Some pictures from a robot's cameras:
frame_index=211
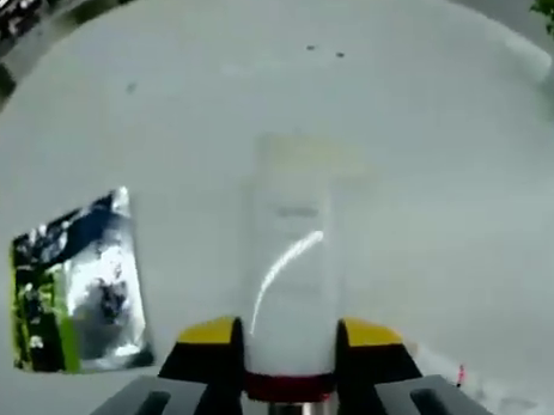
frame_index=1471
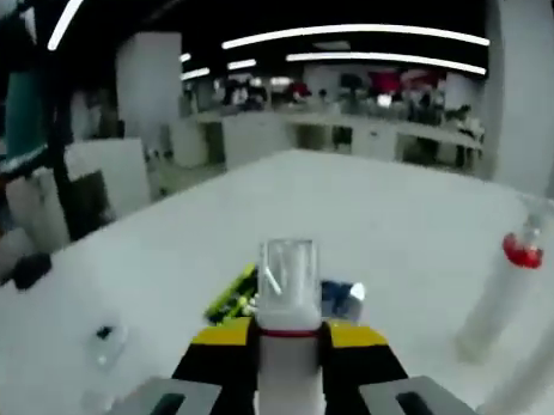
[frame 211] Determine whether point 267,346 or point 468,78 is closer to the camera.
Point 267,346

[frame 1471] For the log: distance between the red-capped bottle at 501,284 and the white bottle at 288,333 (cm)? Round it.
18 centimetres

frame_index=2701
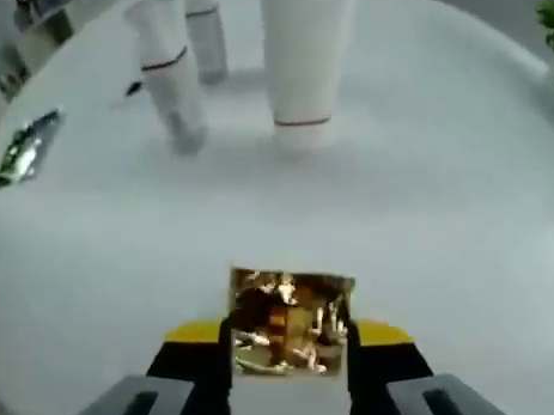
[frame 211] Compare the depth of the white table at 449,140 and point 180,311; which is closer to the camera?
Point 180,311

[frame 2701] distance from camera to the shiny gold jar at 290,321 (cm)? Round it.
10 centimetres

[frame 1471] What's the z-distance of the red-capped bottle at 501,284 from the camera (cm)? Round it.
14 centimetres

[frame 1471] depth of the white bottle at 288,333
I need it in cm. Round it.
9 centimetres

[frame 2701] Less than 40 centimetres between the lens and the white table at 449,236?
Yes

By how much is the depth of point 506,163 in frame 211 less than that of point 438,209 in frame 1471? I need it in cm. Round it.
30 centimetres

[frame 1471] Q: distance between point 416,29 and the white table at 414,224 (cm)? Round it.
439 centimetres

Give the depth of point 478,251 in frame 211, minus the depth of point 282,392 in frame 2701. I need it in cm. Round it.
2 centimetres

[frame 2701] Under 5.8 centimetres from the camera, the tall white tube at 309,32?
No

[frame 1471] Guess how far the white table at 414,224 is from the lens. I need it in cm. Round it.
44 centimetres

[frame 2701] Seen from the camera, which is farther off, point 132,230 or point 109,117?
Point 109,117

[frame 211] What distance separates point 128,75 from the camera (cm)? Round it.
25 centimetres

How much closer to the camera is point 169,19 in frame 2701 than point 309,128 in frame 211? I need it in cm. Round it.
8 centimetres

